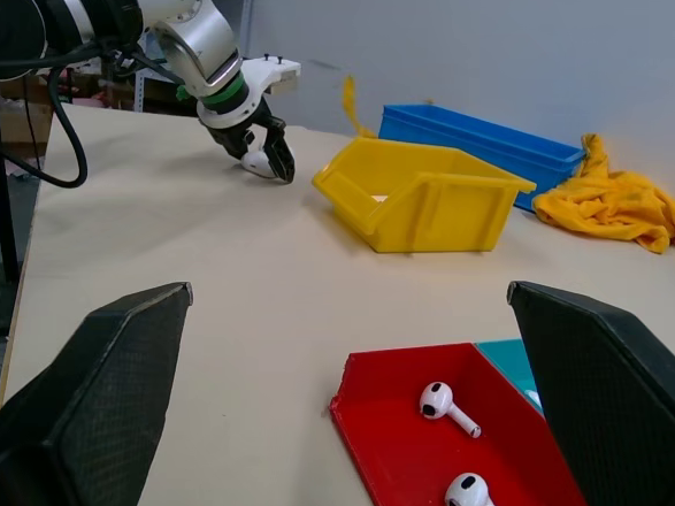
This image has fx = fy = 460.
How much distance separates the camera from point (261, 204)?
467 mm
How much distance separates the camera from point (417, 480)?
198 mm
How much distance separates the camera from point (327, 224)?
451 mm
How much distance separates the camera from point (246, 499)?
173 mm
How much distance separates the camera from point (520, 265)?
472 mm
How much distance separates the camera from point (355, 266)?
383 mm
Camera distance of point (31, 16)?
274 mm
